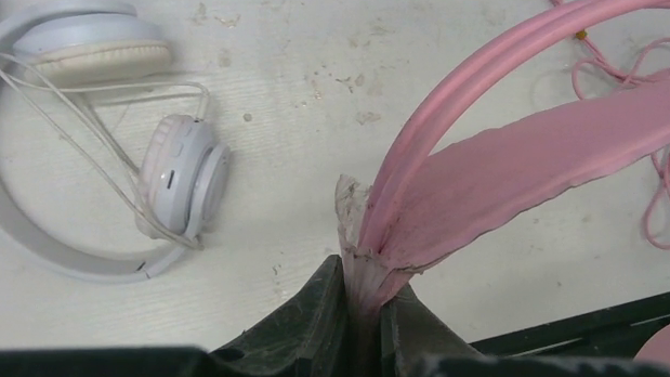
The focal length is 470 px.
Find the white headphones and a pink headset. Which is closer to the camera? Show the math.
White headphones: pixel (80, 40), depth ≈ 28.7 cm
Pink headset: pixel (444, 195), depth ≈ 11.7 cm
Compare the depths: 11.7 < 28.7
Closer: pink headset
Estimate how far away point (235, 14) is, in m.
0.376
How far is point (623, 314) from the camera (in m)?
0.496
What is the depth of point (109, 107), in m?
0.362
